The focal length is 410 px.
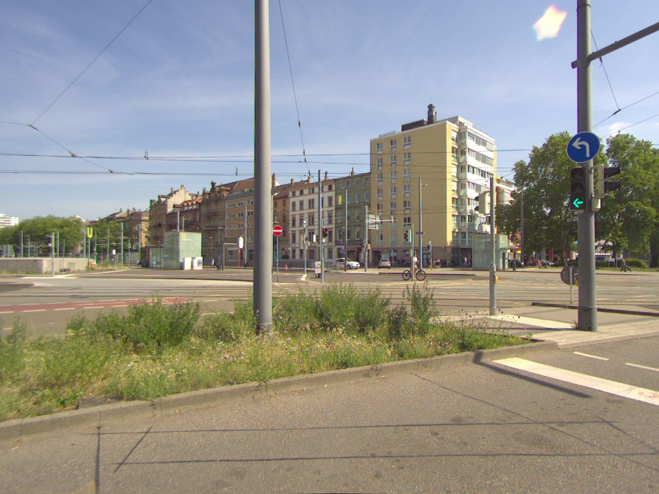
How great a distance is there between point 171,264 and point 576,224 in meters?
59.5

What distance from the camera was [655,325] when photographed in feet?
26.7

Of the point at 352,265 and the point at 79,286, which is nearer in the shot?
the point at 79,286

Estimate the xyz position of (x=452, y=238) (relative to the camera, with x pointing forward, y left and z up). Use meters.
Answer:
(67.05, -20.47, 1.43)

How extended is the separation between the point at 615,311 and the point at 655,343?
4308mm

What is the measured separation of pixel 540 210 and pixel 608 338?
7037 cm

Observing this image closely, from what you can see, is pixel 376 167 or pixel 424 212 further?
pixel 376 167

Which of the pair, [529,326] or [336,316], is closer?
[336,316]

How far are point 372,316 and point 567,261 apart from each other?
842 cm

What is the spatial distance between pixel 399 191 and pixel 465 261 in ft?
57.8

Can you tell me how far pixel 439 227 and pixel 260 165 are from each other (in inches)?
2449

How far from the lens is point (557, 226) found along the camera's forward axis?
6389 centimetres

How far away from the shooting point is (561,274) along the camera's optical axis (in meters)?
12.6

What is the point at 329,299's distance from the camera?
24.4 feet

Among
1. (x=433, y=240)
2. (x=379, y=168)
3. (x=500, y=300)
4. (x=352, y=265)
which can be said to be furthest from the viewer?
(x=379, y=168)

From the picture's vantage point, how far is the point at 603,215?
69864 millimetres

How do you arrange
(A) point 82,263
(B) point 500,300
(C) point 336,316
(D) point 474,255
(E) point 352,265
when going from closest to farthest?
(C) point 336,316
(B) point 500,300
(A) point 82,263
(D) point 474,255
(E) point 352,265

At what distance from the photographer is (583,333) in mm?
7217

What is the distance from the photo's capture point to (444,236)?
2556 inches

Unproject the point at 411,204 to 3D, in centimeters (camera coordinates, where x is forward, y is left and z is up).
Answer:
(6919, -1404, 702)

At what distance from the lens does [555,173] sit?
59412 mm

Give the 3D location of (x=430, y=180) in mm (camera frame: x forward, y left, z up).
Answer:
(66719, -16727, 10502)

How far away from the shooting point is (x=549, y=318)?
9.10m
